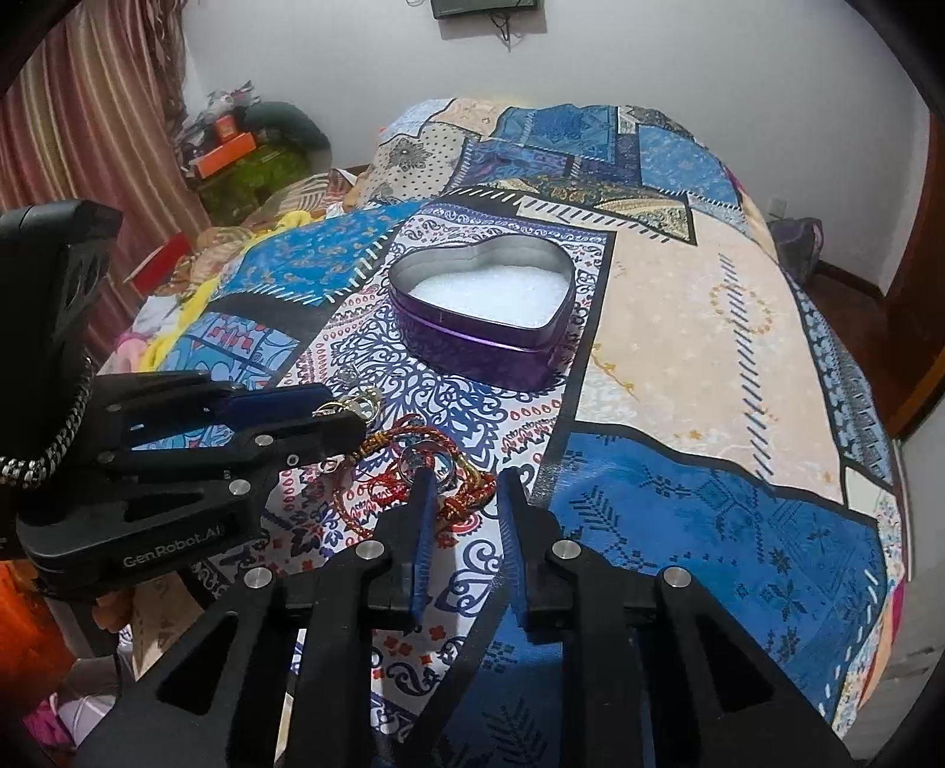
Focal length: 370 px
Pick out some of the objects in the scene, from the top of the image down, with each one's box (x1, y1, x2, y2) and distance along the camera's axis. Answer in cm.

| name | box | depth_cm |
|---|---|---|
| orange box | [214, 115, 238, 143] | 99.7 |
| orange box | [193, 132, 256, 179] | 108.7 |
| silver ring | [397, 440, 457, 491] | 14.7 |

